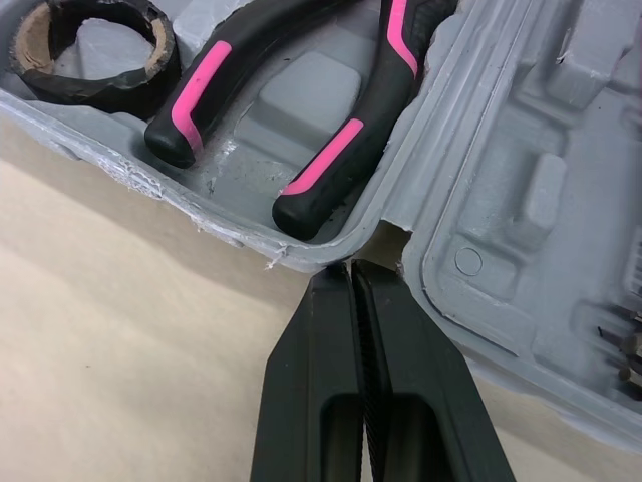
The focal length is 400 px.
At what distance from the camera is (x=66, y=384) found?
0.098m

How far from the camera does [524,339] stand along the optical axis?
9.0 cm

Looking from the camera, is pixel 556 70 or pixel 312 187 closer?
pixel 312 187

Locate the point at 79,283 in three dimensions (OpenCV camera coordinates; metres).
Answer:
(-0.066, 0.012, 0.108)

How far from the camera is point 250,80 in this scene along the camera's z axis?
0.384 ft

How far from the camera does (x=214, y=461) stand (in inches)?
3.74

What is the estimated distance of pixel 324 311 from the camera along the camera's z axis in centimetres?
7.2

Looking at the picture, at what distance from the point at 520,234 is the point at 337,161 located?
5.4 cm

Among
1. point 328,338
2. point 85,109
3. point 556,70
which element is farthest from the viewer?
point 556,70

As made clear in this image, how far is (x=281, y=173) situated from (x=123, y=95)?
0.047m

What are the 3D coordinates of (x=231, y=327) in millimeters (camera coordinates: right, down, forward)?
(-24, 23, 107)

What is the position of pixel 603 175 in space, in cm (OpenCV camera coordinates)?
(8.7, -2.0, 12.0)

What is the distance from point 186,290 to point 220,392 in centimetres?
2.9

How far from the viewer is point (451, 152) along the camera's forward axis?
10.0 centimetres

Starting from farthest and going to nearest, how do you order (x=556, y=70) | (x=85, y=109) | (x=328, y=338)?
(x=556, y=70)
(x=85, y=109)
(x=328, y=338)

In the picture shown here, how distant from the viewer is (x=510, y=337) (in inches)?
3.46

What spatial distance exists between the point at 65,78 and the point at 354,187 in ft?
0.261

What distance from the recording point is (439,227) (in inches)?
3.59

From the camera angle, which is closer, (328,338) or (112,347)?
(328,338)

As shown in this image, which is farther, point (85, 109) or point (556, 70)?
point (556, 70)

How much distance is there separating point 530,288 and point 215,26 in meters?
0.117

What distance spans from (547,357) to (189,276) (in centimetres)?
9.7

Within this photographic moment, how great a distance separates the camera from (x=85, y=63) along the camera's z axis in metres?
0.108
